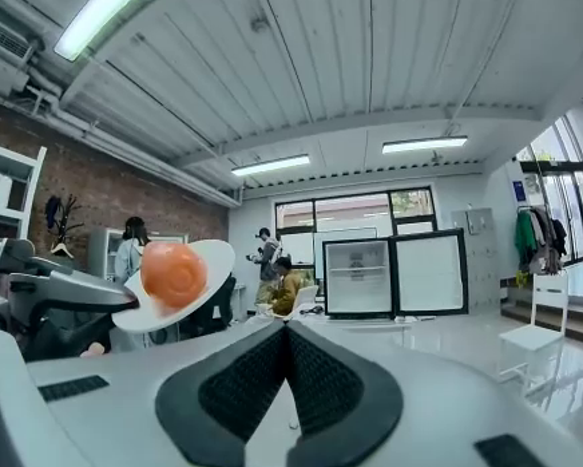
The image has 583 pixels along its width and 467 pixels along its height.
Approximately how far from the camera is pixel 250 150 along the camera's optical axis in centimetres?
266.5

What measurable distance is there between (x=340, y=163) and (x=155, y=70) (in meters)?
3.213

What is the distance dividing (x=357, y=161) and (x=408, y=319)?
3.154 m

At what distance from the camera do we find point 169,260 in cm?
13.1

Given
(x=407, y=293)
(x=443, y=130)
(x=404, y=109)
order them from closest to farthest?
(x=407, y=293) → (x=404, y=109) → (x=443, y=130)

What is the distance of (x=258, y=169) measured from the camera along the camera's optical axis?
287.8cm

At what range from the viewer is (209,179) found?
4.042 metres

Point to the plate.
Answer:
[213,272]

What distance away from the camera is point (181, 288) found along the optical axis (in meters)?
0.132

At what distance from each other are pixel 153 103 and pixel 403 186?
4.584 m

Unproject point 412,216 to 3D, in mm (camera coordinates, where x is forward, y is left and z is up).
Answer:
(3895, -2553, 346)

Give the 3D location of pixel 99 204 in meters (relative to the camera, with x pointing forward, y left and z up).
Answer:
(1.946, 2.431, 0.346)

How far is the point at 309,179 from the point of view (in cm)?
433.8

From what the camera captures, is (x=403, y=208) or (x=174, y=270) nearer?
(x=174, y=270)

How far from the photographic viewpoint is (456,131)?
2.355 metres

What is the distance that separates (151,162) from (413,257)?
3.204 m

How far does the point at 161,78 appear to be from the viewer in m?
1.484

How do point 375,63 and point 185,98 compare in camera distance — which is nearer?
point 375,63
